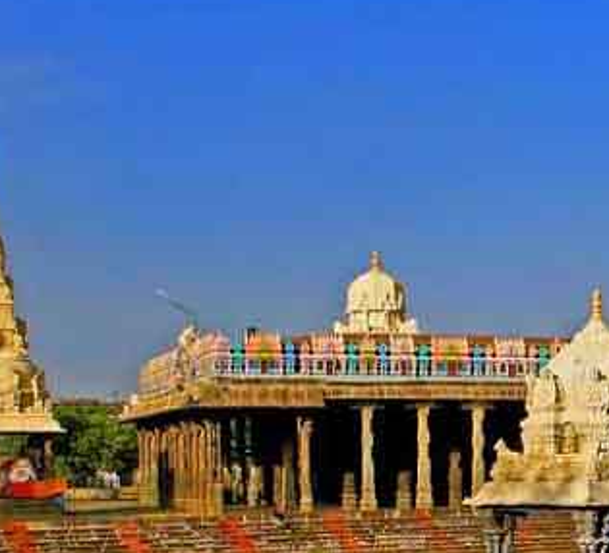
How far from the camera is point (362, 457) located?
47.3m

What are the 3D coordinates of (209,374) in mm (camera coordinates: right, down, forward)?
(-2845, 2933, 45438)

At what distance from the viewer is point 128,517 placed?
39.8 meters

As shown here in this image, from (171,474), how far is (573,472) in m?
29.9

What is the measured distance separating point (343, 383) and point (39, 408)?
452 inches

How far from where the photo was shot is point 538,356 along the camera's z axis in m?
49.5

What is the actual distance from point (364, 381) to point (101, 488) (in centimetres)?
2933

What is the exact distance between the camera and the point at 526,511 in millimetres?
27224

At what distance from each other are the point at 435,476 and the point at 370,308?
765 centimetres

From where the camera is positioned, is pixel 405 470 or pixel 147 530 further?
pixel 405 470

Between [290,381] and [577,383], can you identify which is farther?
[290,381]

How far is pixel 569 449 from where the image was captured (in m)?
25.5

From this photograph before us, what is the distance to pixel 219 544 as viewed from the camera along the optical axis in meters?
38.7

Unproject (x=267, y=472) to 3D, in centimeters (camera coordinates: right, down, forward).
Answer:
(-132, 707, 5441)

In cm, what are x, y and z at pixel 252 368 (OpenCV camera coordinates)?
(-157, 276, 4543)

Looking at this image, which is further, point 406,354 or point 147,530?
point 406,354

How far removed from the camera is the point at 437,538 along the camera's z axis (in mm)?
41119

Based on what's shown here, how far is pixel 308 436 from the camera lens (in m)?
45.8

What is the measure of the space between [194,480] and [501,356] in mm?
10733

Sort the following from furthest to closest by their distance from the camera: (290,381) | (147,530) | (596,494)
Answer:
(290,381) → (147,530) → (596,494)

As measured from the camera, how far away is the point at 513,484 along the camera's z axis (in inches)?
1018

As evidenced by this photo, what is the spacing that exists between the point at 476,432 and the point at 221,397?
8.83 meters

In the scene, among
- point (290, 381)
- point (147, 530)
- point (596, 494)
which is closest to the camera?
point (596, 494)
